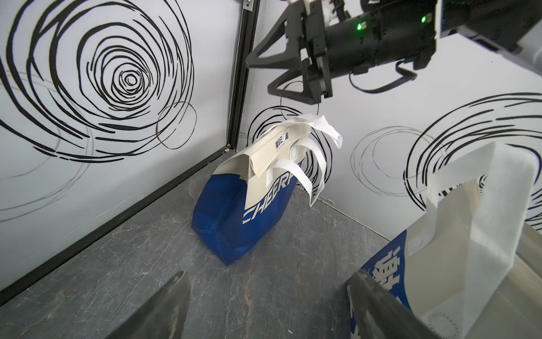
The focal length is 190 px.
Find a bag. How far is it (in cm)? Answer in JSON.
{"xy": [255, 186], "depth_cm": 25.1}
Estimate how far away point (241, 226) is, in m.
0.291
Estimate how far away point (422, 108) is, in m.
0.425
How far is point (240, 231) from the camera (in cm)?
30.6
